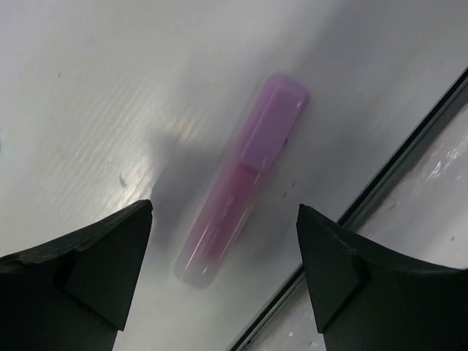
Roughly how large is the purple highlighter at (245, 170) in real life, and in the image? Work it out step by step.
Physical span ≈ 12.7 cm
Edges: (187, 283), (293, 79)
Span in pixels = √((293 - 187)² + (283 - 79)²) = 230 px
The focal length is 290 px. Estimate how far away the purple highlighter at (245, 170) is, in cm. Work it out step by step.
Distance = focal length × physical span / span in pixels = 290 × 12.7 / 230 = 16.0 cm
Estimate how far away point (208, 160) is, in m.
0.152
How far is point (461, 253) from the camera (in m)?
0.163
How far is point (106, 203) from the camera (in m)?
0.157
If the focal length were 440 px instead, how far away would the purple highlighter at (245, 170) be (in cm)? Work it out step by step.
Distance = focal length × physical span / span in pixels = 440 × 12.7 / 230 = 24.3 cm
